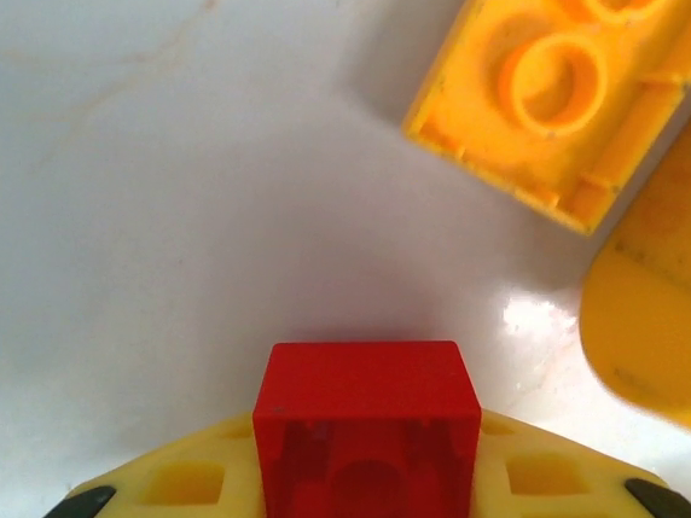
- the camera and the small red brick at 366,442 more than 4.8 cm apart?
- Yes
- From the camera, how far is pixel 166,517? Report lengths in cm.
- 5.8 cm or so.
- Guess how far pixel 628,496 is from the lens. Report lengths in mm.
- Looks like 58 mm.
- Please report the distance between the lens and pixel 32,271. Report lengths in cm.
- 8.4 cm or so.
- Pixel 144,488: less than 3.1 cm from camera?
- No
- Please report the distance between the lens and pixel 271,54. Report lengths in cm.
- Roughly 7.2 cm from the viewpoint.
